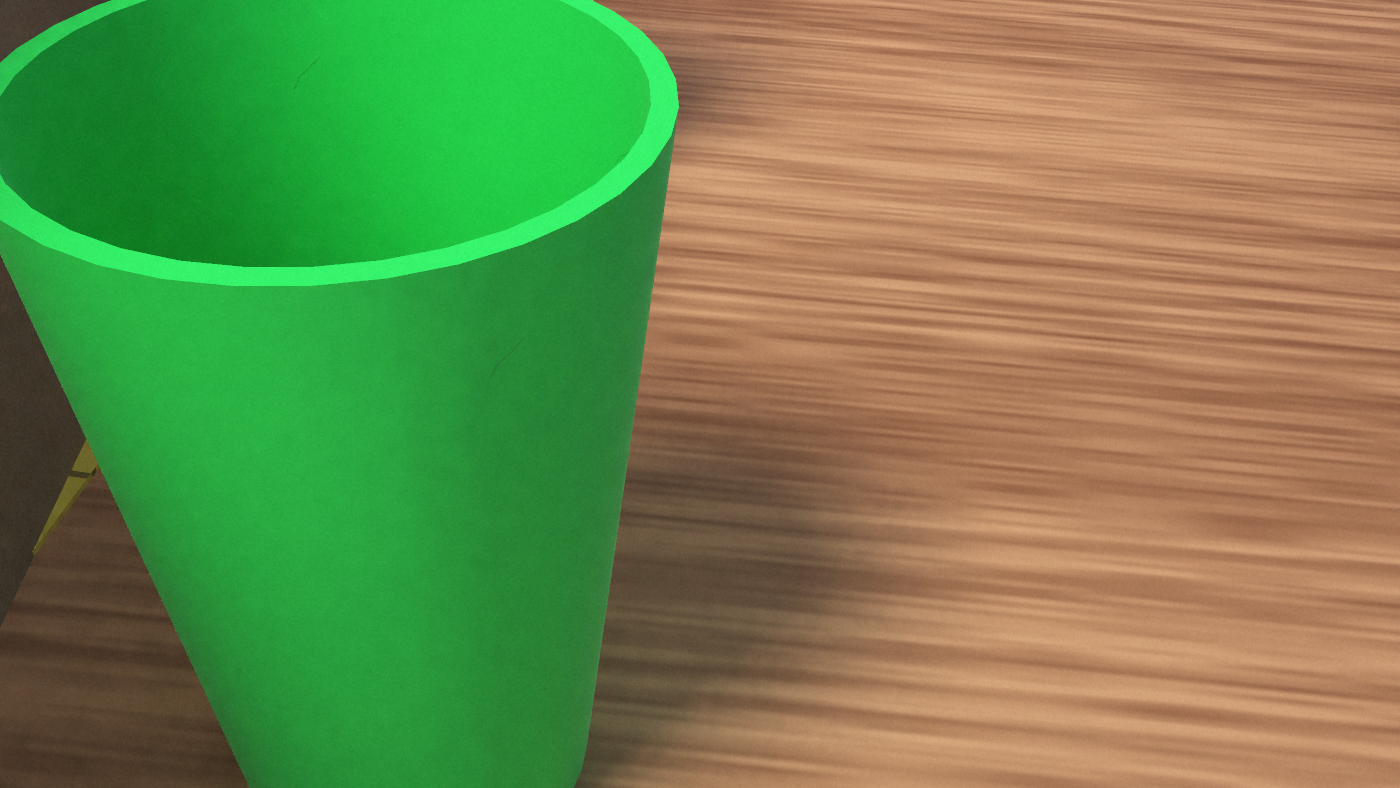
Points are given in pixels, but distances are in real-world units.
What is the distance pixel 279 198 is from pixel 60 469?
10.1 cm

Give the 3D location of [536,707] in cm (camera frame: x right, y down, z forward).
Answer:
(-2.1, 4.1, 18.3)

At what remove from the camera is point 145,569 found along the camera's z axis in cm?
24.5

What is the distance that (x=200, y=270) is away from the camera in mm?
122

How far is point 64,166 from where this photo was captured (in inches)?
6.26

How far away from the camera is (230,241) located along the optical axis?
7.35 inches

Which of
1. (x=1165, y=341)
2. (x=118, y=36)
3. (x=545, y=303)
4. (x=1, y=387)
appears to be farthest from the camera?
(x=1165, y=341)

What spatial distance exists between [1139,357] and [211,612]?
0.700 ft

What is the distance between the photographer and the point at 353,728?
0.170 meters

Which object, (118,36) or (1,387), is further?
(1,387)

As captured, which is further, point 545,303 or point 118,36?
point 118,36

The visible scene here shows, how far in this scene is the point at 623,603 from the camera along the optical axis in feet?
0.798

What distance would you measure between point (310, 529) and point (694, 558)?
11.6 centimetres

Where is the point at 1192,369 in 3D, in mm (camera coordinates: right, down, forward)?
(107, -5, 303)

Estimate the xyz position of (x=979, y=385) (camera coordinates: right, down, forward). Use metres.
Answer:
(0.059, -0.002, 0.295)

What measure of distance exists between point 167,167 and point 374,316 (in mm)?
66

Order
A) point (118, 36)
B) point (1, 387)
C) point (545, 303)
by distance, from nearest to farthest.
1. point (545, 303)
2. point (118, 36)
3. point (1, 387)

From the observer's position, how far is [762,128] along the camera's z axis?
0.381m

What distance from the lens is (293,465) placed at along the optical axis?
0.449ft

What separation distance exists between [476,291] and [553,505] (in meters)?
0.037

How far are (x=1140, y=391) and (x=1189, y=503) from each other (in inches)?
1.36

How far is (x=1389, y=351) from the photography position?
311 mm

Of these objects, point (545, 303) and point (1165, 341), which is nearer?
point (545, 303)
